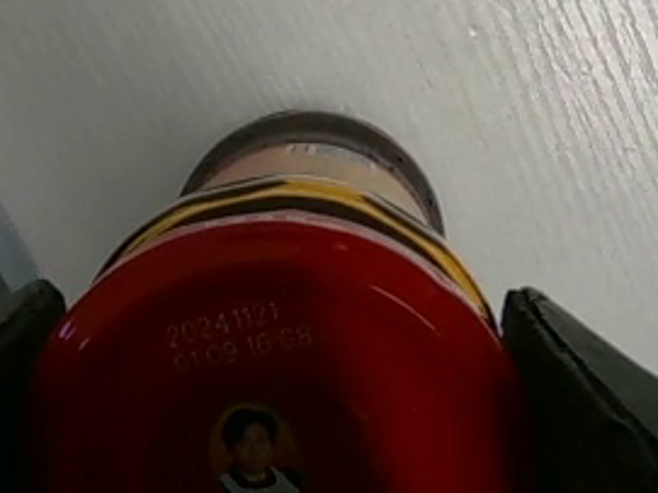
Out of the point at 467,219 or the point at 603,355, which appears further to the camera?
the point at 467,219

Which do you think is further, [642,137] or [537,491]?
[642,137]

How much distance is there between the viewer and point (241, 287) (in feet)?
0.370

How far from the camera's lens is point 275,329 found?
11.3 centimetres

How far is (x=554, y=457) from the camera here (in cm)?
11.7

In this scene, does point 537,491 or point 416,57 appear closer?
point 537,491

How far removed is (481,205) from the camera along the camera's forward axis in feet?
0.811

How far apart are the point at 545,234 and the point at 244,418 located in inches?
5.93

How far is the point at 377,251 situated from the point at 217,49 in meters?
0.139

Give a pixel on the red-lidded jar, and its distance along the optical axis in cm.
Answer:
(278,455), 11.6 cm

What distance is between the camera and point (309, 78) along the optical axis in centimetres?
24.0

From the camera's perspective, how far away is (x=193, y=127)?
0.244 meters

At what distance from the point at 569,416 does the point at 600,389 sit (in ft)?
0.034

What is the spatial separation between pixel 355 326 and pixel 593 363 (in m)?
0.028

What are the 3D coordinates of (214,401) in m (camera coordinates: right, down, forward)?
(-0.014, 0.019, 0.115)

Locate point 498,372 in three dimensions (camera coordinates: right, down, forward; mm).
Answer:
(21, 15, 117)

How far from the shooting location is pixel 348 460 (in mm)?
116

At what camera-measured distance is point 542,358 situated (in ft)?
0.401
